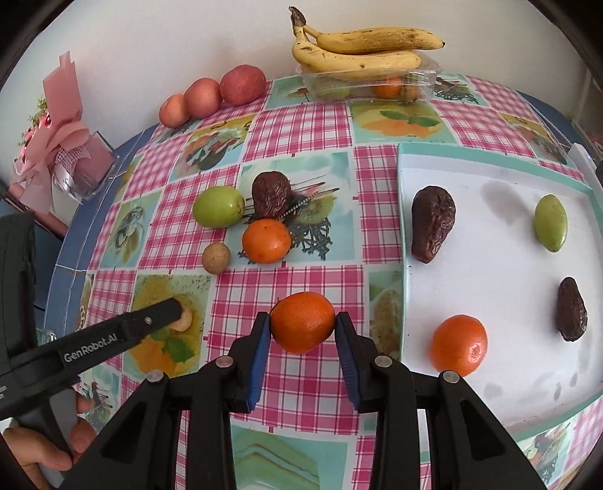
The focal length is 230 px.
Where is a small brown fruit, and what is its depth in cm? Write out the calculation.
Location: (216, 257)
Edges: (211, 273), (221, 242)
Size in pixels = √((221 − 211)² + (273 − 242)²) = 33 px
True size ≈ 2.6 cm
Depth = focal length × true size / size in pixels = 230 × 2.6 / 33 = 18.1 cm
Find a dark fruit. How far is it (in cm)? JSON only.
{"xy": [271, 194], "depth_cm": 18.2}
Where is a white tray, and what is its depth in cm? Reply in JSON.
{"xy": [490, 302], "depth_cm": 12.5}
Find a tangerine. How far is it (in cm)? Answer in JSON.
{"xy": [459, 345], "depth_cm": 9.9}
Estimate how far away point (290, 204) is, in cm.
20.4
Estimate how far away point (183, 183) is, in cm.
25.9
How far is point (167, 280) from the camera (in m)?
0.206
